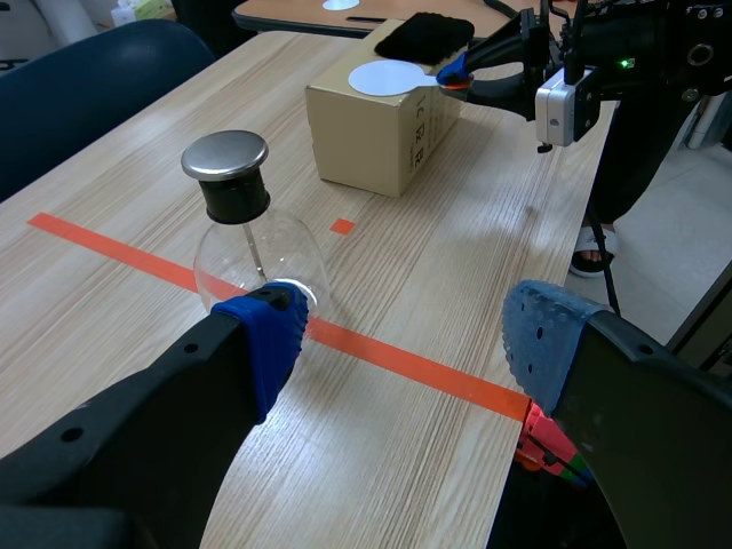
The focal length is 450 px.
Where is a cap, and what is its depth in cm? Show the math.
Position in the image: (224, 160)
Endpoints: (224, 132), (226, 223)
Span in pixels = √((226 - 224)² + (223 - 132)²) = 91 px
Actual span ≈ 5.4 cm
Distance = focal length × actual span / span in pixels = 450 × 5.4 / 91 = 26.7 cm
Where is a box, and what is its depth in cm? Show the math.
Position in the image: (372, 142)
Endpoints: (331, 66), (422, 168)
Span in pixels = √((422 - 331)² + (168 - 66)²) = 137 px
Actual span ≈ 13.3 cm
Distance = focal length × actual span / span in pixels = 450 × 13.3 / 137 = 43.7 cm
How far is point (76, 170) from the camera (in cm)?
53.5
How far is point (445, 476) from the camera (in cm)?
27.6
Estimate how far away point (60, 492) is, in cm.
6.0
